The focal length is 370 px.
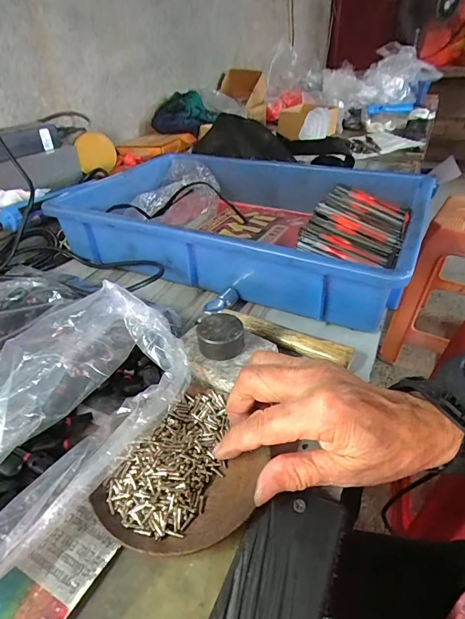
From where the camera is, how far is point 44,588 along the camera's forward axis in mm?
198

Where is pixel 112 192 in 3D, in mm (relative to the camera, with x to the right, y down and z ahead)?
(-177, -173, 552)

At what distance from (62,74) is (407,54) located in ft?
5.078

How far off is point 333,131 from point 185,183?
2.399 feet

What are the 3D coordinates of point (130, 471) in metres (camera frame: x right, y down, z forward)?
(-0.065, 0.103, 0.236)

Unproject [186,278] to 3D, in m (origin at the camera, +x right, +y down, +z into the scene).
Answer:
(-0.053, -0.035, 0.430)

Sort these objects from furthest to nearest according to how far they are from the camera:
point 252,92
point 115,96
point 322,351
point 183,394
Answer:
point 252,92, point 115,96, point 322,351, point 183,394

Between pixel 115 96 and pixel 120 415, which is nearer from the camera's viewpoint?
pixel 120 415

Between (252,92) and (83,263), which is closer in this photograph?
(83,263)

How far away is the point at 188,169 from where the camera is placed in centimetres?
63.7

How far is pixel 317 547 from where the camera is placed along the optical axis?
203 mm

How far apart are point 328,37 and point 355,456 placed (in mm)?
2267

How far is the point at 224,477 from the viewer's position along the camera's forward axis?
240 mm

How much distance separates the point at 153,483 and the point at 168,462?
0.015 meters

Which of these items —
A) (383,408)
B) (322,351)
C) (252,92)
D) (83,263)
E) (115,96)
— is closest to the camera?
(383,408)

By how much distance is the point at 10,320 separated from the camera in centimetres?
34.6

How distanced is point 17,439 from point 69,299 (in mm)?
158

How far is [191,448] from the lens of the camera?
25.3 cm

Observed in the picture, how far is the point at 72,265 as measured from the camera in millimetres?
499

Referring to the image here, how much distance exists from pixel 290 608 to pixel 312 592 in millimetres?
13

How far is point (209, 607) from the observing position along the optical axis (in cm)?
19.2

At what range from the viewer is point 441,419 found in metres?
0.223

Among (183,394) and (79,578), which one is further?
(183,394)
